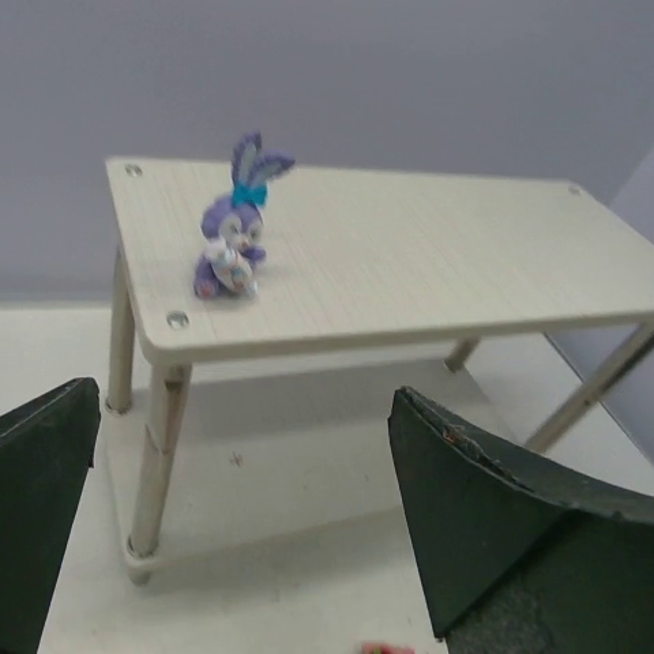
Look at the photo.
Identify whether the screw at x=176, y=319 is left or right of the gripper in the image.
That's left.

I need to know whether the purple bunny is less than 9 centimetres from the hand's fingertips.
Nope.

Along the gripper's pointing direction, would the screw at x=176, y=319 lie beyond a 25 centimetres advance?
Nope.

